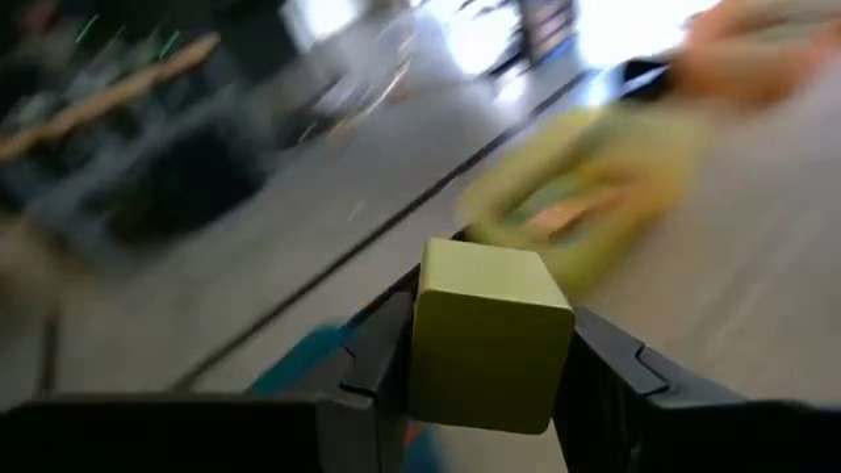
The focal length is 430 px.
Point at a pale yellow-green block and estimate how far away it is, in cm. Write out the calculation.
Pixel: (494, 319)
Edge pixels: (414, 327), (566, 348)
Size in pixels = √((566 − 414)² + (348 − 327)²) = 153 px
True size ≈ 2.9 cm
Depth = focal length × true size / size in pixels = 430 × 2.9 / 153 = 8.2 cm
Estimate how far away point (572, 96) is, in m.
2.347
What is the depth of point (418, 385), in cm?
8.4
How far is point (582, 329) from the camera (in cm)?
8.1
